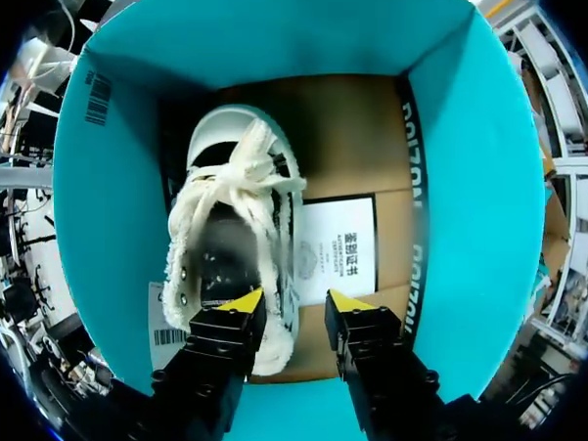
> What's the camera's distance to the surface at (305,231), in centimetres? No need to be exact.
21
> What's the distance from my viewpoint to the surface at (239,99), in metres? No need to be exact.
0.19
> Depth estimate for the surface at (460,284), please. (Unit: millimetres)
133
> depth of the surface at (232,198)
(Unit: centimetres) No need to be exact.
12
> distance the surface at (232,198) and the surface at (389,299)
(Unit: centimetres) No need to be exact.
21
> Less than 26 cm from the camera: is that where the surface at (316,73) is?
Yep.
